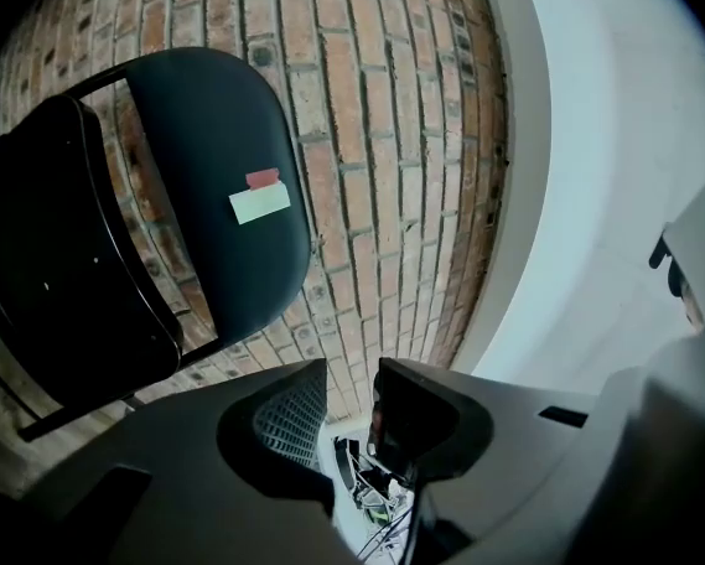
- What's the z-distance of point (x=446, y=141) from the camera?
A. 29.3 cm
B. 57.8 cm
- A. 29.3 cm
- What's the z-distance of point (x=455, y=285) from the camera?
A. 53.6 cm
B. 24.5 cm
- A. 53.6 cm
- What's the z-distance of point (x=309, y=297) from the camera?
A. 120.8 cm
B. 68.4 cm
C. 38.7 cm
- C. 38.7 cm
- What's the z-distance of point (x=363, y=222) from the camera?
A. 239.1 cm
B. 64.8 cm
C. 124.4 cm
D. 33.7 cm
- D. 33.7 cm
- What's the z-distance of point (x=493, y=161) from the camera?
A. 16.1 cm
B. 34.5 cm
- B. 34.5 cm
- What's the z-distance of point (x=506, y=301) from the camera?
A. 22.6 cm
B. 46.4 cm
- B. 46.4 cm
